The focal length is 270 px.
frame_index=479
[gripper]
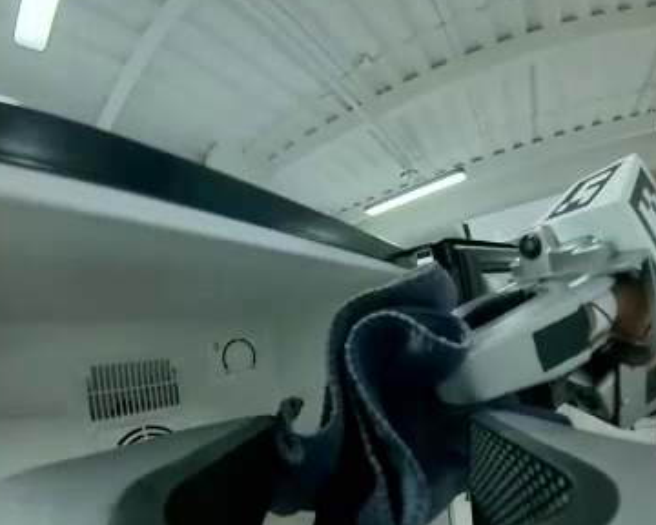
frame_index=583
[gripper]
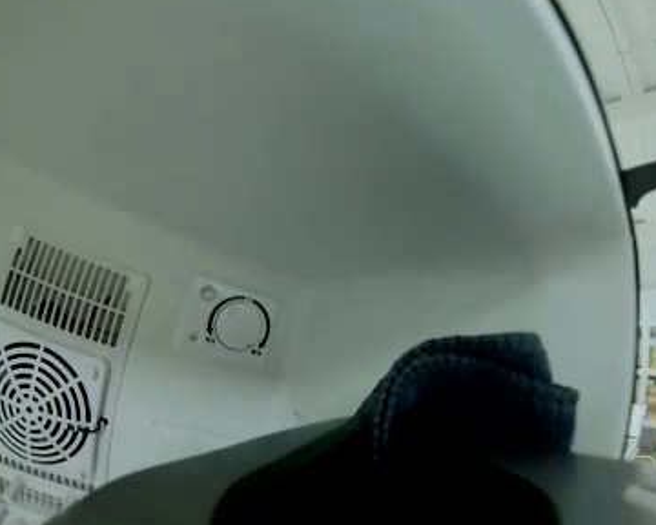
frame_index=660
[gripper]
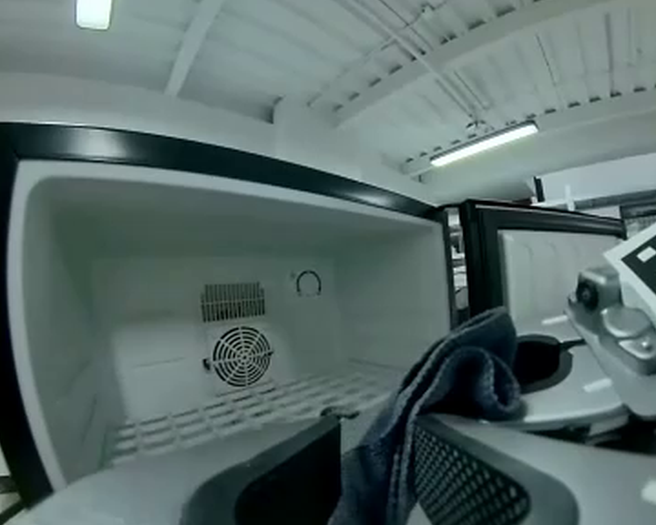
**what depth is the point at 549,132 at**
92.1 inches

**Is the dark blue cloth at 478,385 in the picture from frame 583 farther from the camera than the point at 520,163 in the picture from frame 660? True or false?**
False

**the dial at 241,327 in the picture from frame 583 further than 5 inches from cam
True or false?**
True

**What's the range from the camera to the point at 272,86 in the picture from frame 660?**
88.9 inches

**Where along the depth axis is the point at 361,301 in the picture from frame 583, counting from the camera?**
6.5 inches

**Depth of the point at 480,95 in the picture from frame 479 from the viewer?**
76.7 inches

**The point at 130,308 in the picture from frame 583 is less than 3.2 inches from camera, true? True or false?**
False

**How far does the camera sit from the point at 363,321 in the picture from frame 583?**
6.2 inches

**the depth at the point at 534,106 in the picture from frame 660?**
87.0 inches

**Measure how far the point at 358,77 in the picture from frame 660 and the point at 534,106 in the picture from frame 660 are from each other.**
74.5 inches

